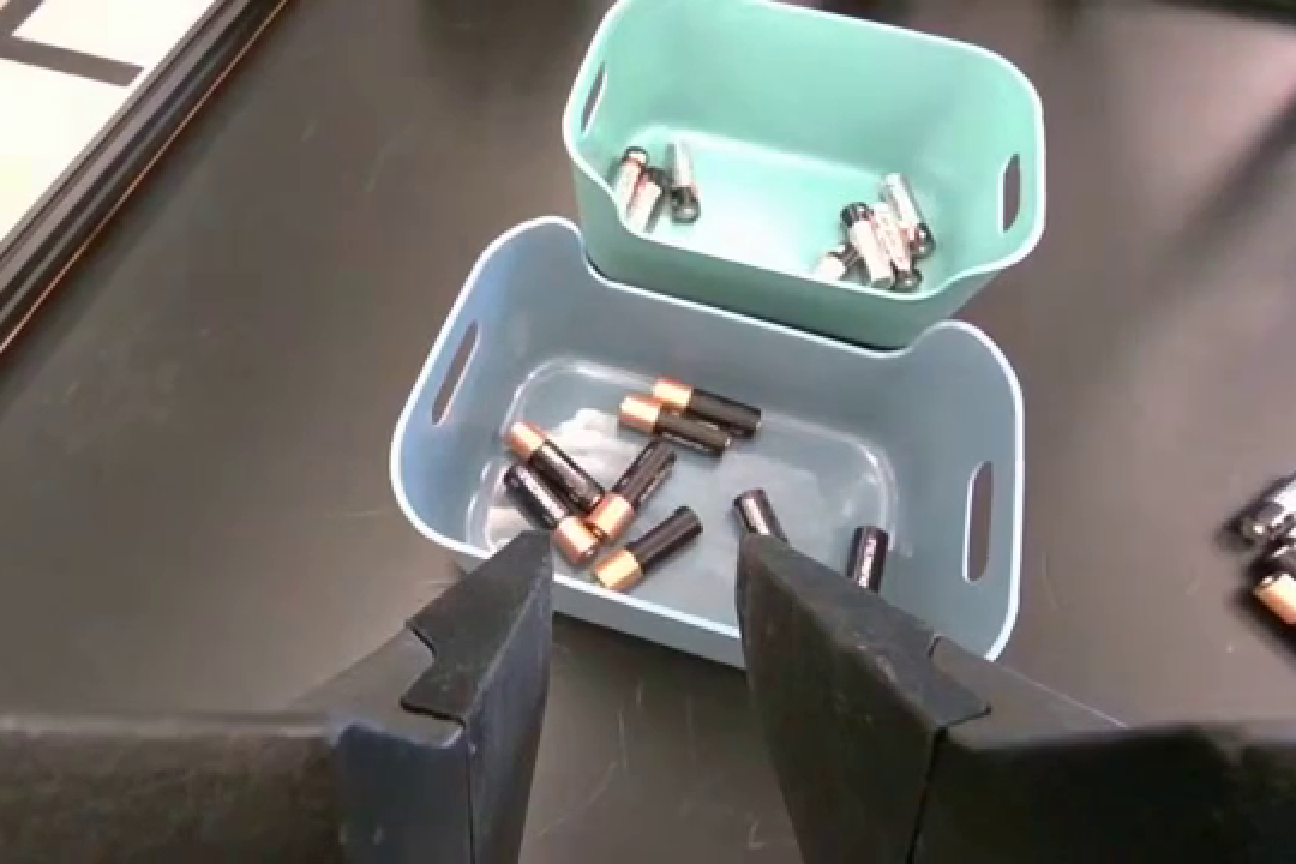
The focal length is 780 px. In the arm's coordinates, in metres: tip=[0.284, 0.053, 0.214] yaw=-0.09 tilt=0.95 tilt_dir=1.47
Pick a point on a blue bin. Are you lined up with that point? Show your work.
Blue bin: pixel (891, 423)
Spot straight below the gripper: (601, 811)
Error right in the picture ≈ 0.124 m
Error up in the picture ≈ 0.145 m
Picture right, in the arm's axes = (cos(yaw), sin(yaw)) = (cos(-0.09), sin(-0.09)) = (0.996, -0.090)
Picture up, in the arm's axes = (-sin(yaw), cos(yaw)) = (0.090, 0.996)
Move = error right * picture right + error up * picture up = 0.124 * (0.996, -0.090) + 0.145 * (0.090, 0.996) = (0.137, 0.133) m
Goal = tip + move = (0.284, 0.053) + (0.137, 0.133) = (0.421, 0.186) m
Distance to move = sqrt(0.137^2 + 0.133^2) = 0.191 m
Lined up (within 0.02 m)? 0.191 >= 0.02, so no
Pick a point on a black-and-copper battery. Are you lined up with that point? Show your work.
Black-and-copper battery: pixel (646, 476)
Spot straight below the gripper: (601, 811)
Error right in the picture ≈ 0.020 m
Error up in the picture ≈ 0.123 m
Picture right, in the arm's axes = (cos(yaw), sin(yaw)) = (cos(-0.09), sin(-0.09)) = (0.996, -0.090)
Picture up, in the arm's axes = (-sin(yaw), cos(yaw)) = (0.090, 0.996)
Move = error right * picture right + error up * picture up = 0.020 * (0.996, -0.090) + 0.123 * (0.090, 0.996) = (0.031, 0.121) m
Goal = tip + move = (0.284, 0.053) + (0.031, 0.121) = (0.315, 0.174) m
Distance to move = sqrt(0.031^2 + 0.121^2) = 0.125 m
Lined up (within 0.02 m)? 0.125 >= 0.02, so no
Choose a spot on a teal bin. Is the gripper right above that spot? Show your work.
Teal bin: pixel (817, 99)
Spot straight below the gripper: (601, 811)
Error right in the picture ≈ 0.118 m
Error up in the picture ≈ 0.329 m
Picture right, in the arm's axes = (cos(yaw), sin(yaw)) = (cos(-0.09), sin(-0.09)) = (0.996, -0.090)
Picture up, in the arm's axes = (-sin(yaw), cos(yaw)) = (0.090, 0.996)
Move = error right * picture right + error up * picture up = 0.118 * (0.996, -0.090) + 0.329 * (0.090, 0.996) = (0.147, 0.317) m
Goal = tip + move = (0.284, 0.053) + (0.147, 0.317) = (0.431, 0.370) m
Distance to move = sqrt(0.147^2 + 0.317^2) = 0.349 m
Lined up (within 0.02 m)? 0.349 >= 0.02, so no
